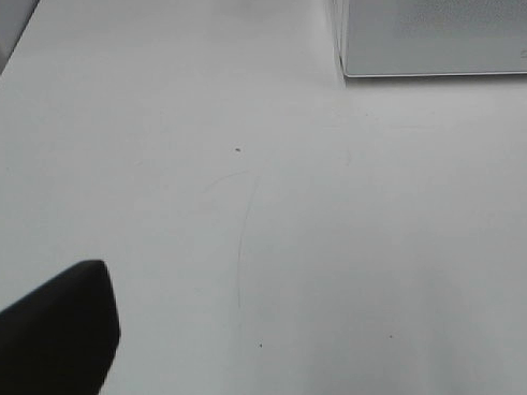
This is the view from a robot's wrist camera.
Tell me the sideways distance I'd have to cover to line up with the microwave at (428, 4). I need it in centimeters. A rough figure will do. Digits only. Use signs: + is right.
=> 10
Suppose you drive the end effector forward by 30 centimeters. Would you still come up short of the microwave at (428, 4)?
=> yes
